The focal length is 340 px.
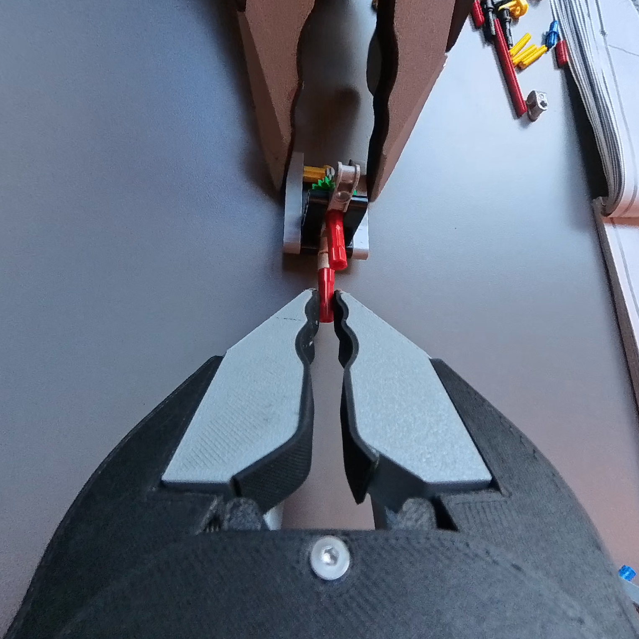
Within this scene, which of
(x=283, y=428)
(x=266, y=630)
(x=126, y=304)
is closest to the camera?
(x=266, y=630)

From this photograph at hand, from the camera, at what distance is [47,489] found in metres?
0.132

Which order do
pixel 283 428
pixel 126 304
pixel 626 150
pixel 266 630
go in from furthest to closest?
1. pixel 626 150
2. pixel 126 304
3. pixel 283 428
4. pixel 266 630

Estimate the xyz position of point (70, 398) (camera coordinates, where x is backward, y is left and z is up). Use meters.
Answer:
(-0.140, 0.101, -0.033)

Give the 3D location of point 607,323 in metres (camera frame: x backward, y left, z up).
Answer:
(-0.190, -0.166, -0.003)

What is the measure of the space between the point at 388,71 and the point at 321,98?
0.053m

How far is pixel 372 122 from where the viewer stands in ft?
0.613

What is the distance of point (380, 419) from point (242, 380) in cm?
3.7

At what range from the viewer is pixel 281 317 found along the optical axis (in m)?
0.114

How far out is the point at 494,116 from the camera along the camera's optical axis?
7.95 inches

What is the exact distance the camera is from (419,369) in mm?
91

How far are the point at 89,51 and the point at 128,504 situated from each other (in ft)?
0.678

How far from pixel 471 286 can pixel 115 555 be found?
0.587ft

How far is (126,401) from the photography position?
0.468 feet

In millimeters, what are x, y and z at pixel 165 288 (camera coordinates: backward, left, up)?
(-154, 69, 13)

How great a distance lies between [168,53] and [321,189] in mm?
115

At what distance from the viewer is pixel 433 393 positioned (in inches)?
3.28

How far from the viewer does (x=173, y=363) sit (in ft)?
0.487

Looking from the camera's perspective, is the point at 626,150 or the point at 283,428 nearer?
the point at 283,428

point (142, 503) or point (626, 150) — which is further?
point (626, 150)

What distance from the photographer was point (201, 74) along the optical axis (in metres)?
0.175

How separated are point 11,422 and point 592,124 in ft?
1.091
